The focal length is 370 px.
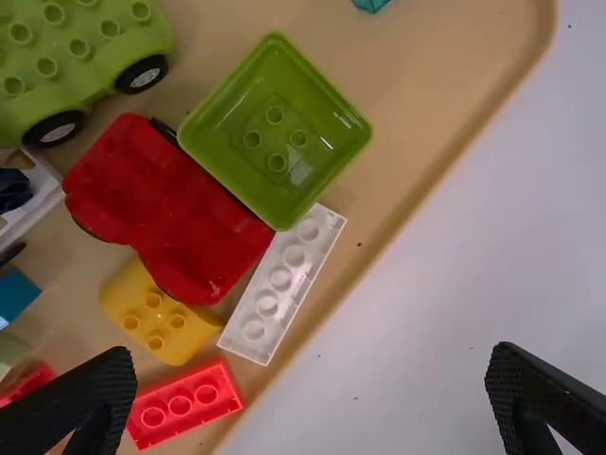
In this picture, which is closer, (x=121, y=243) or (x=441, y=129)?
(x=121, y=243)

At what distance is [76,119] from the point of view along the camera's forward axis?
6.75 inches

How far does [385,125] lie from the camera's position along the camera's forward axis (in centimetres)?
21.2

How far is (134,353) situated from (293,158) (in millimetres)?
147

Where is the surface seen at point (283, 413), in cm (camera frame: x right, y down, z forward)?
(-1.8, 11.7, 23.7)

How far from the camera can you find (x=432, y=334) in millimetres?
241

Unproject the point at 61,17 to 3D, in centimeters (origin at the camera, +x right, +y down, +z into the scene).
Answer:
(-10.8, -9.2, 15.8)

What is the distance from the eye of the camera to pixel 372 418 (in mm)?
246

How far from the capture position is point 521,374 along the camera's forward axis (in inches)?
3.16

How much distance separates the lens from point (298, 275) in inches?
8.14

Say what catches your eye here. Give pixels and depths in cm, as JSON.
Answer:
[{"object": "yellow brick", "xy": [156, 317], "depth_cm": 19.1}, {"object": "white brick", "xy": [281, 284], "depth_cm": 20.6}, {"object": "red brick", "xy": [186, 404], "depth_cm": 21.2}]

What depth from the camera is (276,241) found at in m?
0.20

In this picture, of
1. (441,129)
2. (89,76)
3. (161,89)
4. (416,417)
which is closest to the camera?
(89,76)

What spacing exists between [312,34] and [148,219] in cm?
13.0

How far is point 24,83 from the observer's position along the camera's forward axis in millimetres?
154

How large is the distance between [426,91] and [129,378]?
0.662 ft

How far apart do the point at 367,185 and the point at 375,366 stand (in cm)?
11.7

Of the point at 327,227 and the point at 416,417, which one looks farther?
the point at 416,417
